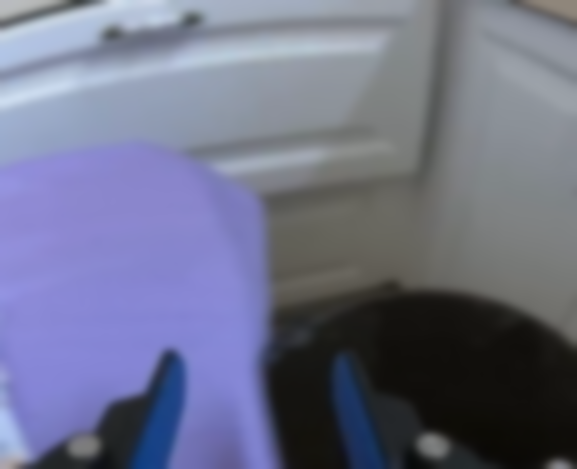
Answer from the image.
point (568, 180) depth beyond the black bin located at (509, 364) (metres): 0.126
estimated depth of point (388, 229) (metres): 0.826
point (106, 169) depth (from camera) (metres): 0.315
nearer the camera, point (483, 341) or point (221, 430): point (221, 430)
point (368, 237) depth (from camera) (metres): 0.832
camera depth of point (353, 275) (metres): 0.888
